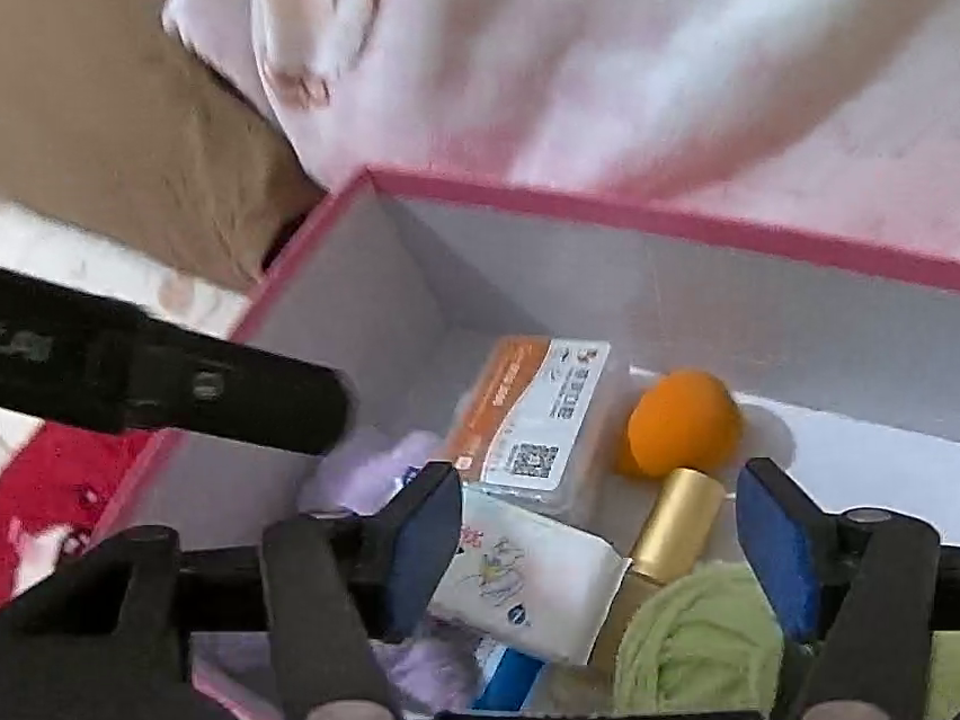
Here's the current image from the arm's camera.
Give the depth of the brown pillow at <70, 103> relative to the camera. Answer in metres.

0.481 m

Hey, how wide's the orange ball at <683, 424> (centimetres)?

4.3 cm

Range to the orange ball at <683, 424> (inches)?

12.3 in

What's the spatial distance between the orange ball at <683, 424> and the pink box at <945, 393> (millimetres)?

100 mm

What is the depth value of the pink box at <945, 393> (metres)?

0.295 m

